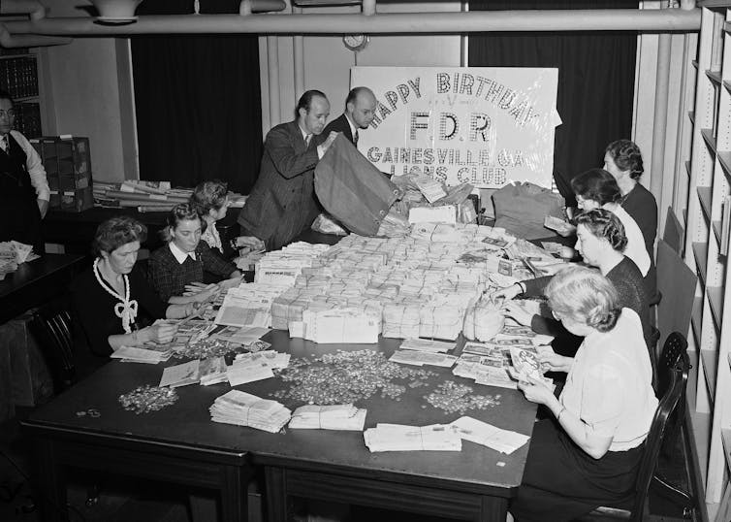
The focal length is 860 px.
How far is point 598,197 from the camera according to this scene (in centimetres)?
529

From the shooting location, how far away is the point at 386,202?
20.6ft

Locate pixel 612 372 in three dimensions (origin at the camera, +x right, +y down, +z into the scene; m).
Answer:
(0.95, 0.43, 3.32)

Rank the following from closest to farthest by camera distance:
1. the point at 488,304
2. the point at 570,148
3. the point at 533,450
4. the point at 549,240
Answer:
the point at 533,450 → the point at 488,304 → the point at 549,240 → the point at 570,148

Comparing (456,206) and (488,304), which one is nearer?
(488,304)

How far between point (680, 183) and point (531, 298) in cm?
300

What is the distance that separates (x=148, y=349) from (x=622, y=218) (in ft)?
9.51

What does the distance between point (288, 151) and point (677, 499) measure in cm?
354

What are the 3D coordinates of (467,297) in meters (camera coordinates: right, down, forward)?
(0.56, 0.20, 4.69)

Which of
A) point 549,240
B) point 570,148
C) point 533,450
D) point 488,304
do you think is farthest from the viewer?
point 570,148

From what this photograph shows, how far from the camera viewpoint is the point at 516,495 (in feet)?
10.3

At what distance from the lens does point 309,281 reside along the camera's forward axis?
16.2ft

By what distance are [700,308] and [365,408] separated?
3.36 metres

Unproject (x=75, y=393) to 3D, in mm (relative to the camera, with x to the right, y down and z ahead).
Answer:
(-1314, 599, 3893)

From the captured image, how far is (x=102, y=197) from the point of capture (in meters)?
8.49

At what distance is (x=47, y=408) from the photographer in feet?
12.3

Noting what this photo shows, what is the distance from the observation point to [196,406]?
373cm

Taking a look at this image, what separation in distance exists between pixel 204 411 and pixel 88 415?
19.3 inches

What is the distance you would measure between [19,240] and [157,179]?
2492mm

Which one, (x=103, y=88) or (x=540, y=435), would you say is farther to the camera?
(x=103, y=88)

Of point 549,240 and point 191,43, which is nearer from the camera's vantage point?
point 549,240

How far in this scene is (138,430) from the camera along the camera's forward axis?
353 centimetres

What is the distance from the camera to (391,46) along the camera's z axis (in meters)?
8.17
